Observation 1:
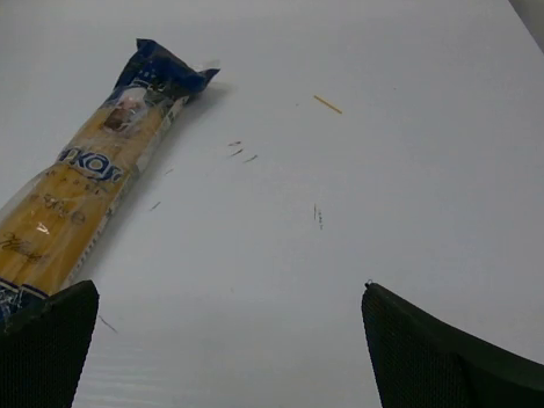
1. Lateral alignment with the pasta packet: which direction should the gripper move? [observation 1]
Left
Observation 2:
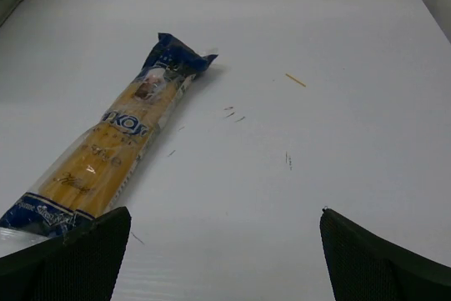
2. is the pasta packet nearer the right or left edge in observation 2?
Left
